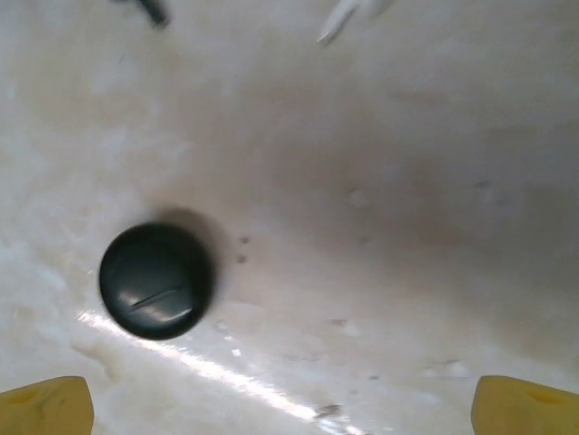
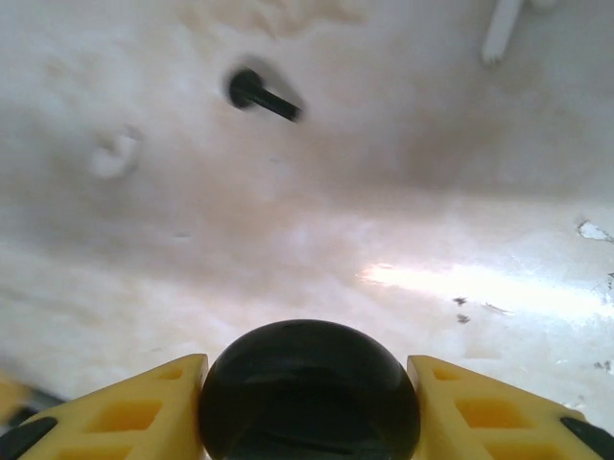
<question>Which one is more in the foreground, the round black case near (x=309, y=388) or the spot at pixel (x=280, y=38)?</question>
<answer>The round black case near (x=309, y=388).</answer>
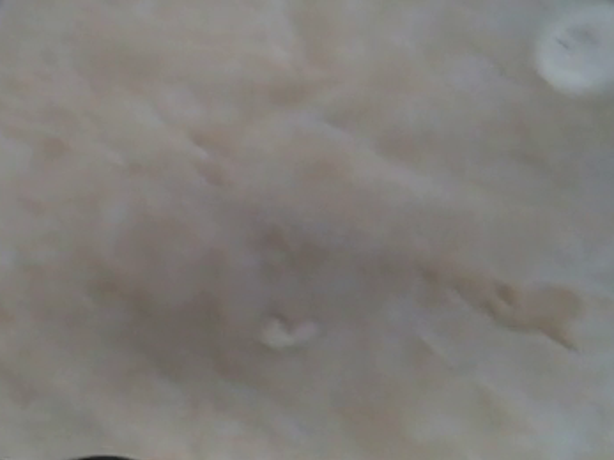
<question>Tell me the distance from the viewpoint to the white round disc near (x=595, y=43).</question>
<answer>351 mm.</answer>
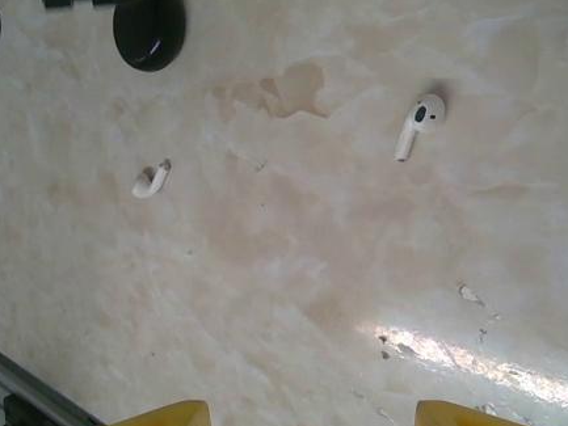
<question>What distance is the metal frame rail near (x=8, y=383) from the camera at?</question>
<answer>552 mm.</answer>
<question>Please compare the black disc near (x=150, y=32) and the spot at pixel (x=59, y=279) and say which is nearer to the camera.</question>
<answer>The black disc near (x=150, y=32).</answer>
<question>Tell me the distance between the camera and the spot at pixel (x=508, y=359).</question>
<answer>211 mm.</answer>
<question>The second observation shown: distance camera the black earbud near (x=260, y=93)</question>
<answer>145 mm.</answer>
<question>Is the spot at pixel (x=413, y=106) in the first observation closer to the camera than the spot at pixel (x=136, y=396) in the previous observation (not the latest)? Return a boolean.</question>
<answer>True</answer>
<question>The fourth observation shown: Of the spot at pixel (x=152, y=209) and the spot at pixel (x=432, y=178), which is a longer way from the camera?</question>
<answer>The spot at pixel (x=152, y=209).</answer>
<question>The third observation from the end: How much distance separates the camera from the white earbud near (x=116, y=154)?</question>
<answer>198 mm.</answer>
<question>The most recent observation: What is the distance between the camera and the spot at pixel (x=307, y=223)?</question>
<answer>267 mm.</answer>
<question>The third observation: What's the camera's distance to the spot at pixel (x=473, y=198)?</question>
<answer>370 mm.</answer>
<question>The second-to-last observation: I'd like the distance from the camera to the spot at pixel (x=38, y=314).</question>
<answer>457 mm.</answer>
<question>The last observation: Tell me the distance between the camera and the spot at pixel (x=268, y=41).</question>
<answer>266 mm.</answer>
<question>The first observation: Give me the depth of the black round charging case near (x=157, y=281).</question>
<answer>167 mm.</answer>
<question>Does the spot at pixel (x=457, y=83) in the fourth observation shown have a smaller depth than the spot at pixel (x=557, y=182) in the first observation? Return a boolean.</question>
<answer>False</answer>
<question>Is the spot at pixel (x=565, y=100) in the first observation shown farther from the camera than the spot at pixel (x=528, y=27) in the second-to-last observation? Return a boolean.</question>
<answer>False</answer>
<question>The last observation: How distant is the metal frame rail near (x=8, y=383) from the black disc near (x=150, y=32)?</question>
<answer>440 mm.</answer>
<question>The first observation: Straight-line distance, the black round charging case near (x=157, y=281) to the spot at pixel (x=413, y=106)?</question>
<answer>125 mm.</answer>
